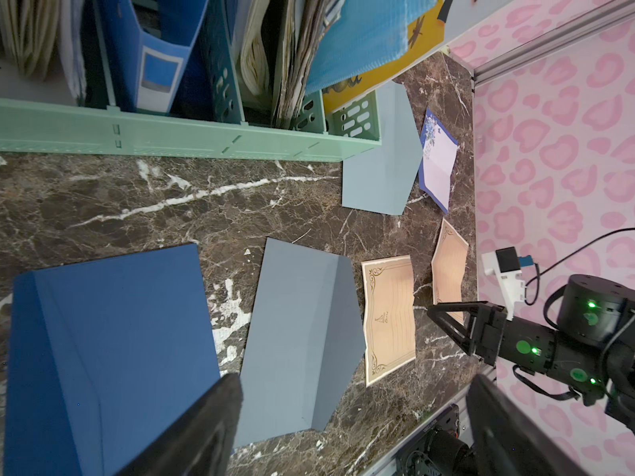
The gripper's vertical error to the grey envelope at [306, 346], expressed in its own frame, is 0.19 meters down.
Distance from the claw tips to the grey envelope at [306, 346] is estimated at 0.28 meters.
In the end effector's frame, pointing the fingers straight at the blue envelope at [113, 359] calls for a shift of 0.21 meters to the left and 0.10 meters down.
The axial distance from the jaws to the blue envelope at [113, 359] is 0.10 meters.
